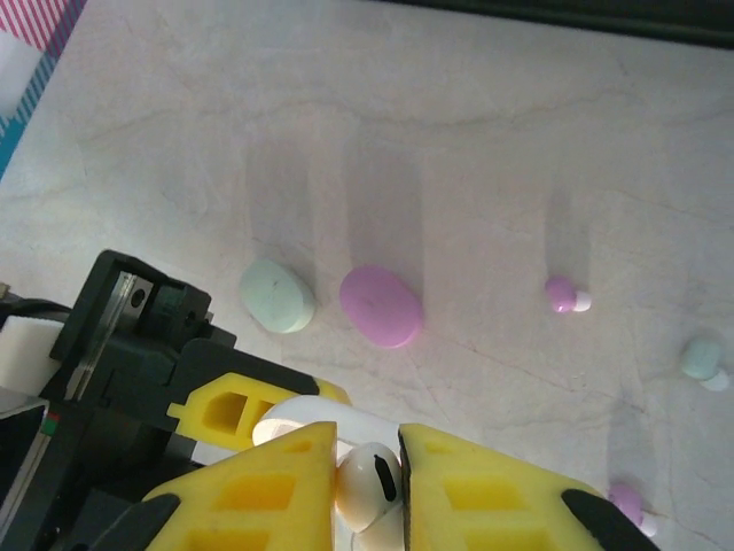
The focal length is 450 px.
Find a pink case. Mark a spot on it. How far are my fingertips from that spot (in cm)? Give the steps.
Where the fingertips would meet: pixel (368, 447), depth ≈ 9.3 cm
Pink case: pixel (382, 305), depth ≈ 28.6 cm
Forward = object depth - fingertip depth = 28.6 - 9.3 = 19.3 cm
Right of the fingertips ≈ 1.2 cm
Down from the fingertips ≈ -1.7 cm
Straight-line distance = sqrt(forward^2 + right^2 + down^2) = sqrt(19.3^2 + 1.2^2 + (-1.7)^2) = 19.4 cm
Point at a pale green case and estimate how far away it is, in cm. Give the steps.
Position in the image: (276, 295)
Edge pixels: (246, 270), (306, 325)
Size in the image = sqrt((306 - 246)^2 + (325 - 270)^2) = 81 px
True size ≈ 6.0 cm
Distance from the camera = focal length * true size / size in the image = 450 * 6.0 / 81 = 33.3 cm
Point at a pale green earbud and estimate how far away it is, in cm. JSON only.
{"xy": [703, 359], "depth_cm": 23.2}
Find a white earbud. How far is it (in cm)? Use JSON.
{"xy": [369, 484], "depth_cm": 8.7}
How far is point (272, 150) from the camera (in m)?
0.364
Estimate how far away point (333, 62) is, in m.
0.351
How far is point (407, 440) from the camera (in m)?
0.080
